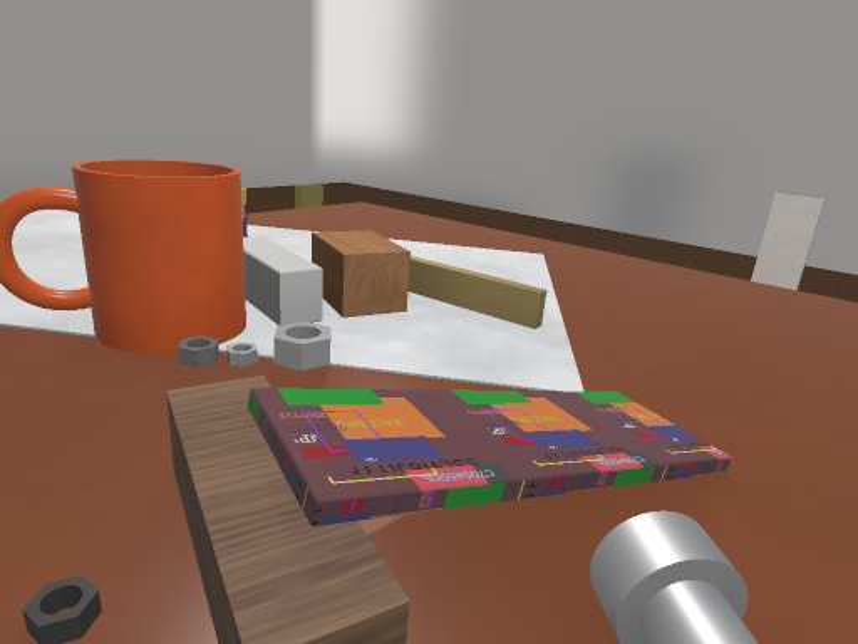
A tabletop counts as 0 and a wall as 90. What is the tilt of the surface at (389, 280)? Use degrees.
90 deg.
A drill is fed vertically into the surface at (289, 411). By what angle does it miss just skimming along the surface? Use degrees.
79 deg.
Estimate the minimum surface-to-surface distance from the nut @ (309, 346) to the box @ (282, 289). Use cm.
3 cm.
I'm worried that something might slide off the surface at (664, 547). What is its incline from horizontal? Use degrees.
19 deg.
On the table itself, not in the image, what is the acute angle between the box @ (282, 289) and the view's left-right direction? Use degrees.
53 deg.
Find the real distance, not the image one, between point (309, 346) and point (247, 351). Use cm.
3 cm.
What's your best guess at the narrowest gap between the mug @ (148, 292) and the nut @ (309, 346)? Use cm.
3 cm.
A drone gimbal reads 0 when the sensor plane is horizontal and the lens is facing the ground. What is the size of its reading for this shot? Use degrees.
70 deg.
